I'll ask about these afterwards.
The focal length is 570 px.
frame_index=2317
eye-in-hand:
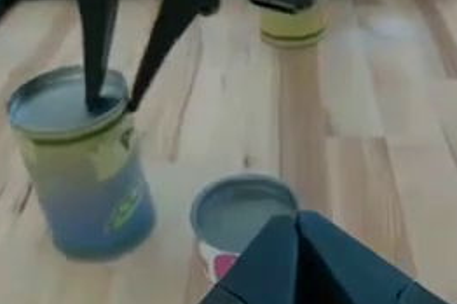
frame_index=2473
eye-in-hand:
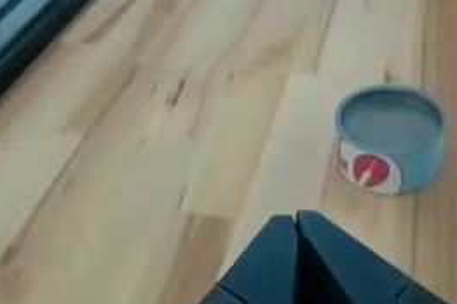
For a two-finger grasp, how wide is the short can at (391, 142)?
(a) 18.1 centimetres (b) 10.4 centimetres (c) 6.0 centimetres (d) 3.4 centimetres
c
